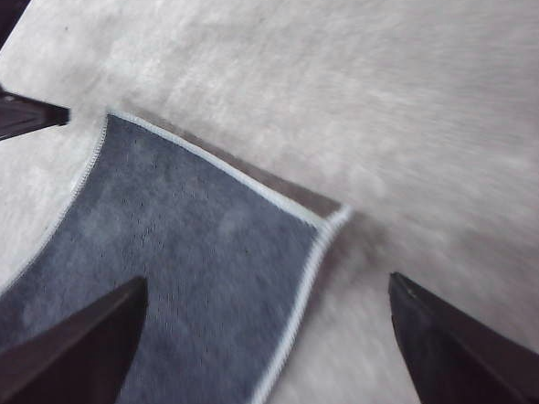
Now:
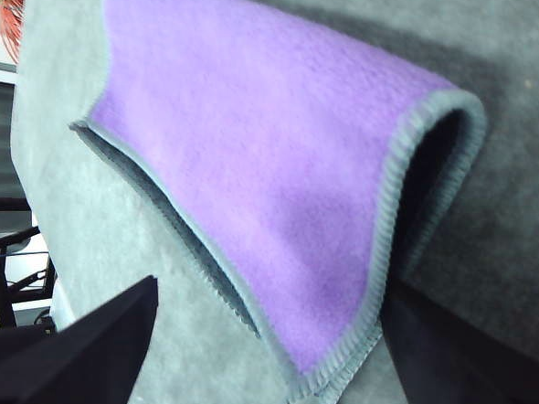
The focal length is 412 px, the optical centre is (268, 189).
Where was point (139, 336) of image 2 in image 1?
on the gripper
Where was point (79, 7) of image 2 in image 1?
[5, 198]
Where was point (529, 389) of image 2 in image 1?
on the gripper
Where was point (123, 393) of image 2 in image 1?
on the gripper
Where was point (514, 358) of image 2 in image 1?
on the gripper
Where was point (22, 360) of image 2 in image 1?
on the gripper
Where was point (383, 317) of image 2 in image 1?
on the gripper
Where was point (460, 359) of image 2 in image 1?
on the gripper
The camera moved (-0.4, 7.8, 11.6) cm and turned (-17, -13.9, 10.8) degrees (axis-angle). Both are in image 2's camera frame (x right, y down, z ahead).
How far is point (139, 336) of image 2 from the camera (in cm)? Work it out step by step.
In image 1: it moves with the camera, so can't triangulate
Depth by eye ≈ 10.9 cm
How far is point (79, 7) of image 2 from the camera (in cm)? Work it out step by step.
In image 1: (5, 198)
Lens distortion: small
Corrected for the turn = (5, 198) rotated by (17, 13.9, -10.8) degrees = (120, 116)
Shift in y = 116 - 7 = 109 px
Pixels from centre = 116 - 189 = -73 px
Depth = (focal length * move down - pixels from centre * move ahead) / shift = (412 * 7.8 - (-73) * 11.6) / 109 = (3213.6 - (-846.8)) / 109 = 4060.4 / 109 = 37.3 cm
